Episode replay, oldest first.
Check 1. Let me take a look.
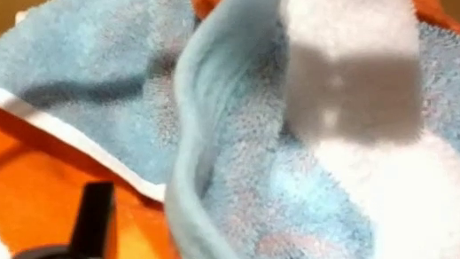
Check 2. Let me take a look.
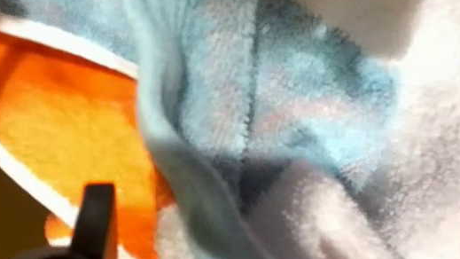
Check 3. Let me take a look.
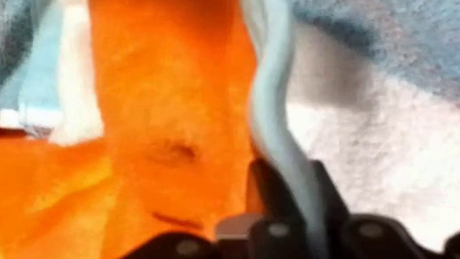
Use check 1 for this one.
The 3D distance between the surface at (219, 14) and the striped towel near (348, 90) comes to 8.0 cm.
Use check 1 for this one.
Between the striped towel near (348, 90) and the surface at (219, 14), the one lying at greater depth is the striped towel near (348, 90).
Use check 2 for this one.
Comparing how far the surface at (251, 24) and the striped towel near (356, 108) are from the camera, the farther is the striped towel near (356, 108).
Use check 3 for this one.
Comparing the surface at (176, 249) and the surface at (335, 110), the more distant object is the surface at (335, 110).
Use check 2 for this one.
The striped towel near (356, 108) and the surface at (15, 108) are 13.1 cm apart.
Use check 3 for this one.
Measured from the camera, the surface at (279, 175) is 15.8 cm away.
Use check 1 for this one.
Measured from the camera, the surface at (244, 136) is 18.8 cm away.
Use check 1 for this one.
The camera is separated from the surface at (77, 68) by 28.8 cm.
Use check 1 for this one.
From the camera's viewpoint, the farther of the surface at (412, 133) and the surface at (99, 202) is the surface at (412, 133).
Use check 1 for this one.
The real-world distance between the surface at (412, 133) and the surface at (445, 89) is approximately 2.0 cm.
